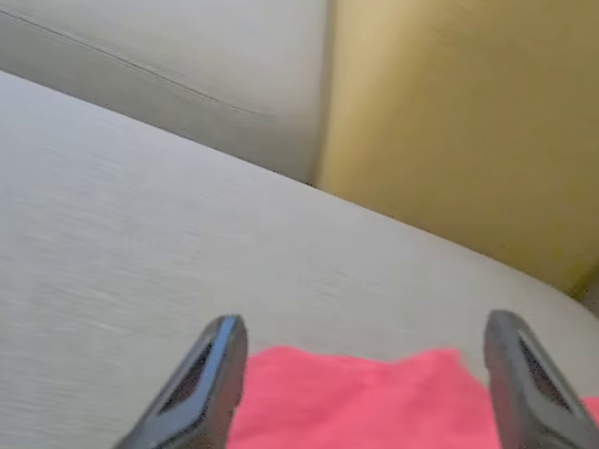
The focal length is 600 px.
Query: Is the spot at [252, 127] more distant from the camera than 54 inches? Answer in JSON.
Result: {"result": false}
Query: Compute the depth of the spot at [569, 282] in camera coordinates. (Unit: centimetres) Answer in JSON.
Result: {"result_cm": 60.8}
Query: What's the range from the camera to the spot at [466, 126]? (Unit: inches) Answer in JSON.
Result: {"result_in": 20.9}
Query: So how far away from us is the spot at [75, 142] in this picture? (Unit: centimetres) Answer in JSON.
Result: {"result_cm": 39.4}
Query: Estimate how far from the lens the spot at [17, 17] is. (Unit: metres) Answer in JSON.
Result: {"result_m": 0.570}
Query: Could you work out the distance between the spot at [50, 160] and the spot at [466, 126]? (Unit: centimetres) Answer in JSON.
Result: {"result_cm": 33.8}
